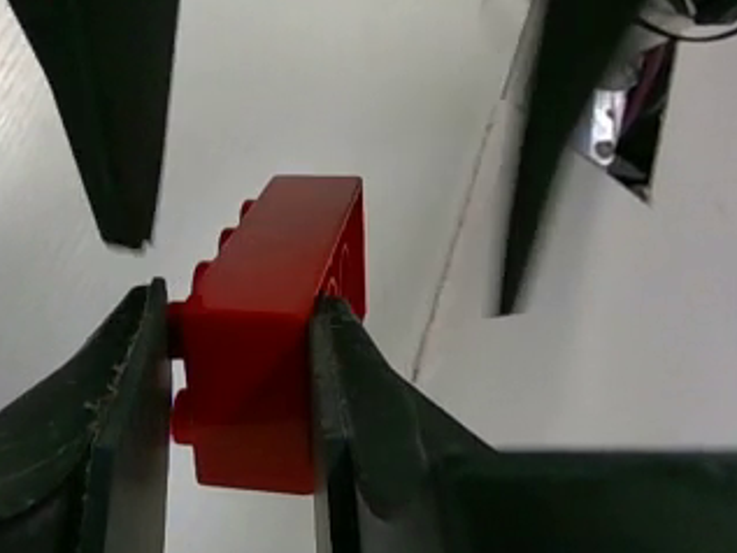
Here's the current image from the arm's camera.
Query: What's the camera's distance to pixel [666, 368]? I need it in mm. No need to be exact. Leave out the unit.
Result: 592
Query: For this image, determine the depth of pixel [607, 207]. I need it in mm. No need to be exact. Leave out the unit.
Result: 599
Query: Can you tell how much farther the camera is from pixel [677, 22] than from pixel [163, 233]? I need it in mm. No need to be exact. Leave out the unit.
Result: 147
Query: Tell me: pixel [687, 410] or pixel [77, 442], which is nearer the camera?
Result: pixel [77, 442]
Query: Compute the depth of pixel [389, 10] in camera coordinates. I need it in mm. No need to be exact. Leave out the unit.
Result: 540
Query: How long would a straight line from pixel [677, 22] to pixel [389, 10] be? I need it in mm. No need to be exact. Leave out the unit.
Result: 184
Query: How far from pixel [687, 410] is pixel [607, 207]? I need it in mm. No need to be exact. Leave out the unit.
Result: 134
